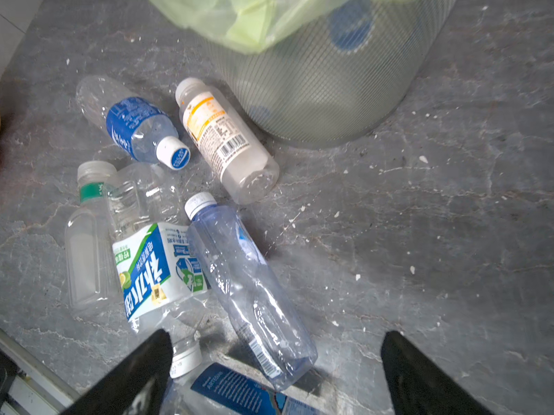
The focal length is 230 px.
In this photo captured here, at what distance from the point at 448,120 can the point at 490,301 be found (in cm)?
16.6

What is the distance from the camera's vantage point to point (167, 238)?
0.225m

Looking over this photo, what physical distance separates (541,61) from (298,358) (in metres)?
0.354

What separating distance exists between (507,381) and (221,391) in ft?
0.767

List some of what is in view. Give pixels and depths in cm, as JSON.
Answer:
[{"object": "green-and-blue labelled bottle", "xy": [154, 265], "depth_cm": 21.2}, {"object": "pale blue bottle", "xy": [244, 280], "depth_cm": 20.2}, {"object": "dark-blue-labelled bottle", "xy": [233, 392], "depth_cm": 19.3}]

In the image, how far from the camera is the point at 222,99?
0.833 ft

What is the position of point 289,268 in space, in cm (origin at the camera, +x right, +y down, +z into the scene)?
(1.3, 6.1, 24.7)

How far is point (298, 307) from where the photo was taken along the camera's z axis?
0.240 meters

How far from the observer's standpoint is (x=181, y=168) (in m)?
0.303

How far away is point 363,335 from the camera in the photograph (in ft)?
0.720

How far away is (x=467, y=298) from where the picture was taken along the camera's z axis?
207mm

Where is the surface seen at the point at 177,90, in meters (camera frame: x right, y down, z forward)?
(-0.114, -0.126, 0.268)

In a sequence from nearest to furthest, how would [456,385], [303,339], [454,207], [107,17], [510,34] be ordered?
1. [456,385]
2. [303,339]
3. [454,207]
4. [510,34]
5. [107,17]

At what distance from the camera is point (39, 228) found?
0.336 metres

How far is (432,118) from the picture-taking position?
244 mm

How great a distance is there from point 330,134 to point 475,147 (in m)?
0.143

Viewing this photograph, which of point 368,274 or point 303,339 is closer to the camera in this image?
point 303,339

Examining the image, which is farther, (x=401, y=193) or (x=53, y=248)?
(x=53, y=248)
